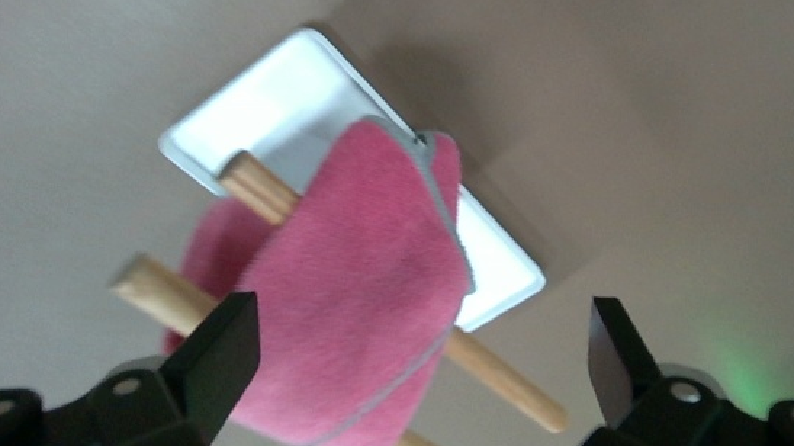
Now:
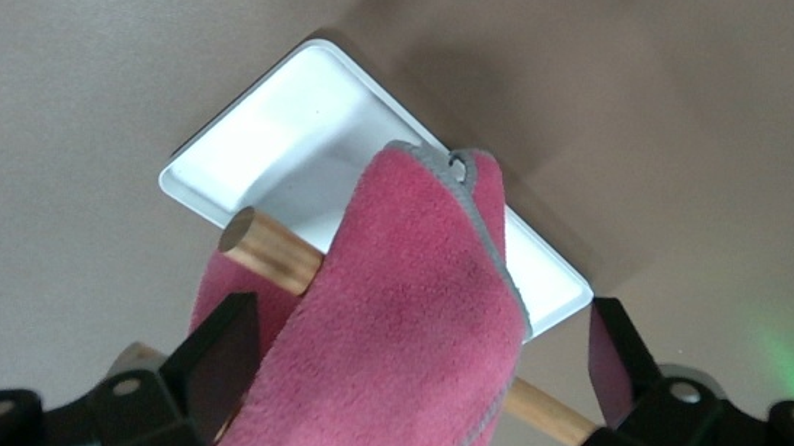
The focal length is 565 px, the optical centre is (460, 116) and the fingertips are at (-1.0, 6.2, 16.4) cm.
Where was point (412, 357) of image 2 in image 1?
[368, 287]
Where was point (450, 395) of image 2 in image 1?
[399, 325]
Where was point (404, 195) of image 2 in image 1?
[370, 155]
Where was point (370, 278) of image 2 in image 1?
[337, 216]
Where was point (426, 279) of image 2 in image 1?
[383, 224]
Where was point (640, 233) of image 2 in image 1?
[590, 225]
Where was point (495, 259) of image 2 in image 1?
[445, 217]
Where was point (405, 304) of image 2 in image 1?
[364, 242]
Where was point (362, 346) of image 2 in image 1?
[326, 271]
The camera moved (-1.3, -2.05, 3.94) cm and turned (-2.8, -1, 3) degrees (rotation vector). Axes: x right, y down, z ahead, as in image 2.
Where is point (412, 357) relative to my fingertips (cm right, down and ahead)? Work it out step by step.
Match in image 1: (368, 287)
Lens distortion: small
With the camera's turn undone = (368, 287) rotated by (2.8, 1, -3) degrees = (387, 261)
Shift in y = 261 - 357 = -96 px
Pixels from centre = 261 - 116 = 145 px
Depth = (focal length × move down - pixels from centre × move ahead) / shift = (565 × (-2.05) - 145 × 3.94) / (-96) = (-1158.25 - 571.3) / (-96) = -1729.55 / (-96) = 18.0 cm
Right of the camera = (x - centre x) × depth / focal length = (412 - 460) × 18.0 / 565 = -1.5 cm
Down from the camera = (y - centre y) × depth / focal length = (357 - 116) × 18.0 / 565 = 7.7 cm
Offset = (right, down, depth) - fingertips = (-1.5, 7.7, 18.0) - (-1.0, 6.2, 16.4) = (-0.5, 1.5, 1.6) cm
If I closed now, would that point be between the fingertips? maybe
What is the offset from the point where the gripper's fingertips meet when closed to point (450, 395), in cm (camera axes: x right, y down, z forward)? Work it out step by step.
Match in image 1: (399, 325)
Lens distortion: small
With the camera's turn undone = (399, 325) rotated by (2.8, 1, -3) degrees = (420, 296)
Shift in y = 296 - 395 = -99 px
Pixels from centre = 296 - 116 = 180 px
Depth = (focal length × move down - pixels from centre × move ahead) / shift = (565 × (-2.05) - 180 × 3.94) / (-99) = (-1158.25 - 709.2) / (-99) = -1867.45 / (-99) = 18.9 cm
Right of the camera = (x - centre x) × depth / focal length = (450 - 460) × 18.9 / 565 = -0.3 cm
Down from the camera = (y - centre y) × depth / focal length = (395 - 116) × 18.9 / 565 = 9.3 cm
Offset = (right, down, depth) - fingertips = (-0.3, 9.3, 18.9) - (-1.0, 6.2, 16.4) = (0.7, 3.1, 2.5) cm
If I closed now, would that point be between the fingertips? no
